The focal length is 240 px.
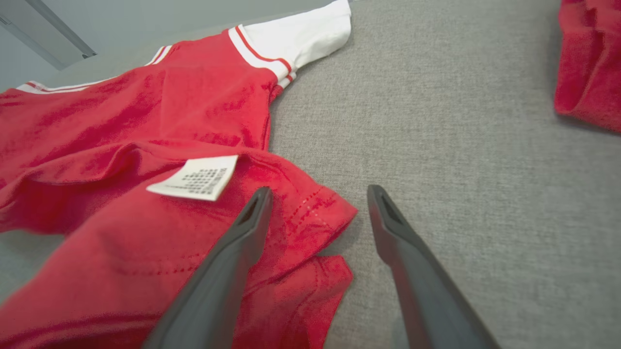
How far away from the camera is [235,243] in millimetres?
76

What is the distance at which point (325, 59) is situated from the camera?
186mm

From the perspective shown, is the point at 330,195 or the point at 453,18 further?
the point at 453,18

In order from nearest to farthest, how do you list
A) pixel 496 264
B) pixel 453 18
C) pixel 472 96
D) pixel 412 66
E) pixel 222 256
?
pixel 222 256 → pixel 496 264 → pixel 472 96 → pixel 412 66 → pixel 453 18

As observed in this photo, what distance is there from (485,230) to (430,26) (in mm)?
160

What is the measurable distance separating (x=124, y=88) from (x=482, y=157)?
0.273 meters

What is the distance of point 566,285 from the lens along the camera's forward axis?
0.083 metres

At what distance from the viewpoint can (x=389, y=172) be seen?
0.401 ft

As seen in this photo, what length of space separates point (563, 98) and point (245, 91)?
0.585ft

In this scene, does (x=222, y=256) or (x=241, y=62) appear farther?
(x=241, y=62)

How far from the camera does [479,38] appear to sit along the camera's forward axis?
15.9cm

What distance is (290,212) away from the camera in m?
0.114

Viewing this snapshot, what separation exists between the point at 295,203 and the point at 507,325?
0.093 meters

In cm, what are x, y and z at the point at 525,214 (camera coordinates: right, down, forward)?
(9.0, 1.8, 9.8)

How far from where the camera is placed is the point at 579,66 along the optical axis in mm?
107

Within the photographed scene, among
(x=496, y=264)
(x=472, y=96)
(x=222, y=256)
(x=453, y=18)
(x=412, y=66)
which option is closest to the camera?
(x=222, y=256)

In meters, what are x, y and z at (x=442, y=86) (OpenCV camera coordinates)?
(0.079, -0.052, 0.143)

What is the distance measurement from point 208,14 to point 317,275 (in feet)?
2.356

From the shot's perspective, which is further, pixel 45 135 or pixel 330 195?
pixel 45 135

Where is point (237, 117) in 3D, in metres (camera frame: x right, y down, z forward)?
(-0.048, -0.037, 0.158)

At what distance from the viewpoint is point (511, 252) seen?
9.3cm

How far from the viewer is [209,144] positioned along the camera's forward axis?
14.0cm

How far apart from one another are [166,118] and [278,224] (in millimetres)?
120
